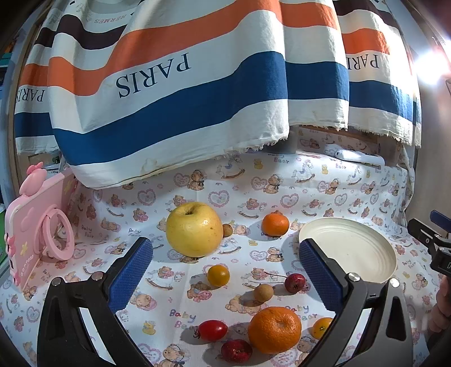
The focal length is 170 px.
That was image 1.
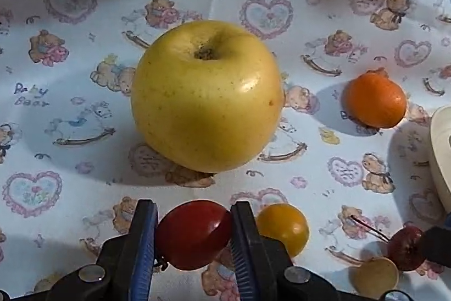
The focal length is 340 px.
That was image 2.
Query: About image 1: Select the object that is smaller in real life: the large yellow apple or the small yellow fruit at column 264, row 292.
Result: The small yellow fruit
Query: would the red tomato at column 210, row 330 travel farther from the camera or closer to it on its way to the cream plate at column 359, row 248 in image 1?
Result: Farther
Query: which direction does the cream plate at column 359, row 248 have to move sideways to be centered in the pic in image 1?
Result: Left
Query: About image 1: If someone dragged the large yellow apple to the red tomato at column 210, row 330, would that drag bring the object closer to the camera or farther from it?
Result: Closer
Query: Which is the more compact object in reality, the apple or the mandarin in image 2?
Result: The mandarin
